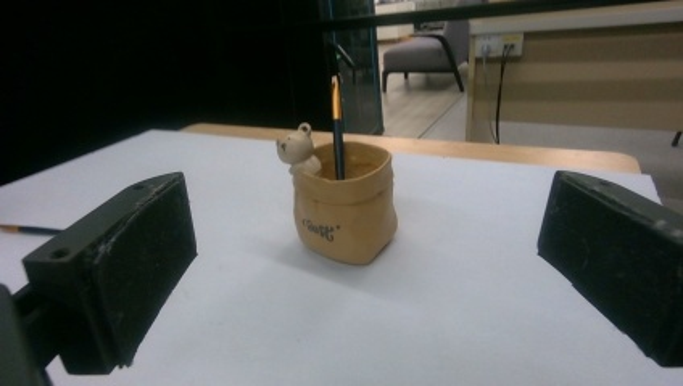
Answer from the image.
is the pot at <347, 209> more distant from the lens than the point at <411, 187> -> No
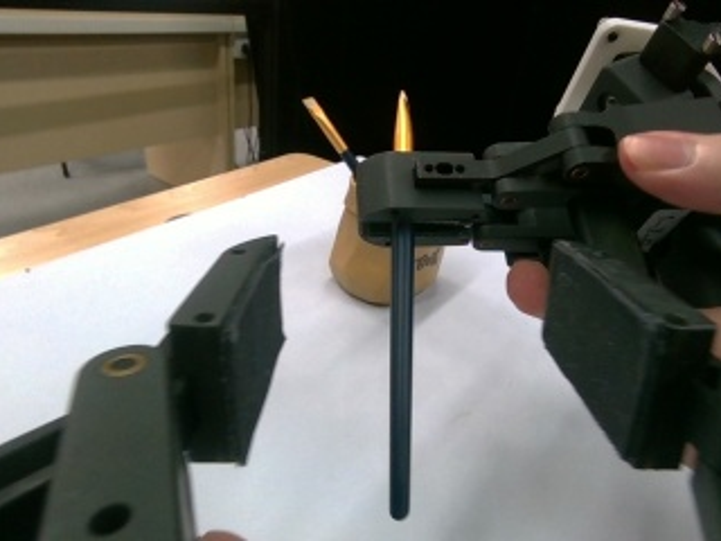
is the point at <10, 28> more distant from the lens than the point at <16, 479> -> Yes
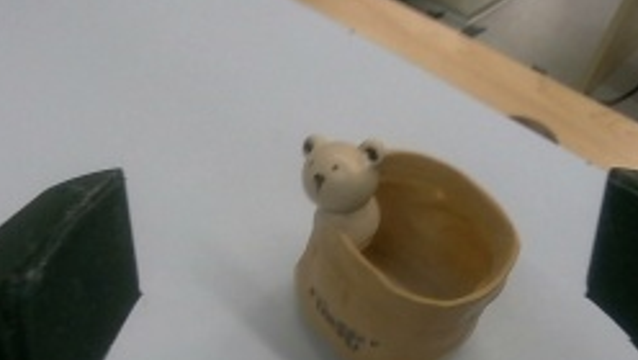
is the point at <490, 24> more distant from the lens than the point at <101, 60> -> Yes
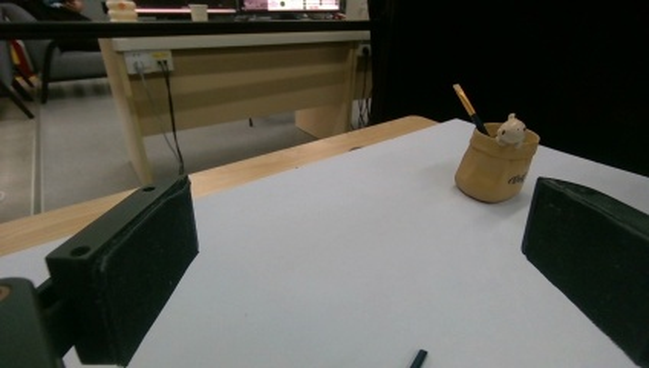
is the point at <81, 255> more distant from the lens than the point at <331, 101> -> No
